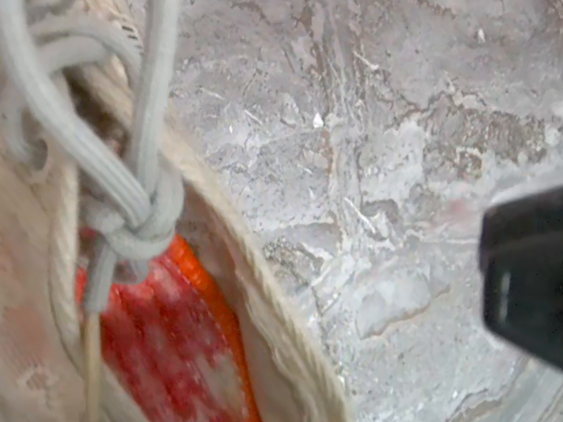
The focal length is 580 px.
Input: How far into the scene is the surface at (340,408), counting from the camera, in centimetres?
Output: 13.5
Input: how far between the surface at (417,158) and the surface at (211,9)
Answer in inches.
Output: 5.0
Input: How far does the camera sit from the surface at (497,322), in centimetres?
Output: 12.4
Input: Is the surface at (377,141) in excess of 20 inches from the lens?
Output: No.
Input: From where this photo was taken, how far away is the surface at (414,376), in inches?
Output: 11.1
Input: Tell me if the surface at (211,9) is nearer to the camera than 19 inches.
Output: Yes.
